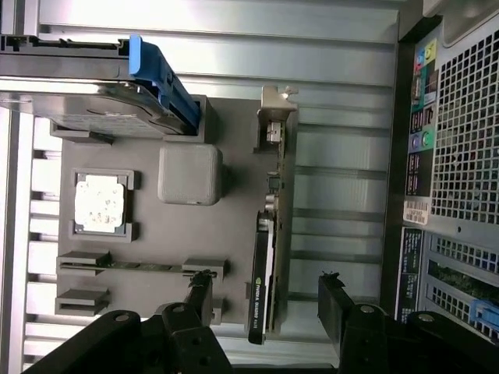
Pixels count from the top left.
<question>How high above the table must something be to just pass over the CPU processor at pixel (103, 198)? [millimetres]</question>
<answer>24</answer>
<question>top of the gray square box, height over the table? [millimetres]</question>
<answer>147</answer>
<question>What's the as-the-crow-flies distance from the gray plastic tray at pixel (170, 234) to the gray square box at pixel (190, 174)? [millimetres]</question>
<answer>157</answer>
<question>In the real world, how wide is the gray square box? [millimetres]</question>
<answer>29</answer>
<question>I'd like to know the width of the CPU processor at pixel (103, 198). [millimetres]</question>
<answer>47</answer>
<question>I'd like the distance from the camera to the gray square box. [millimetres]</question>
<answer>144</answer>
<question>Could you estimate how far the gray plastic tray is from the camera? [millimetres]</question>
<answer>286</answer>
